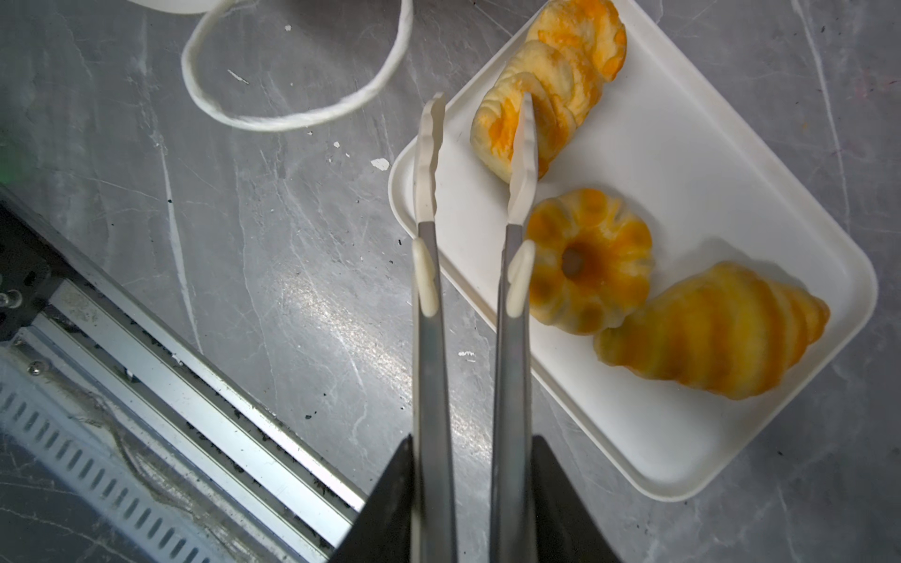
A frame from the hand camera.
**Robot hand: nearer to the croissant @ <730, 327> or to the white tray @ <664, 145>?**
the croissant

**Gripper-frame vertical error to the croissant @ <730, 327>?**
down by 2.4 cm

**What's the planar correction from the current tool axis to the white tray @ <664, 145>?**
right by 14.4 cm and up by 6.0 cm

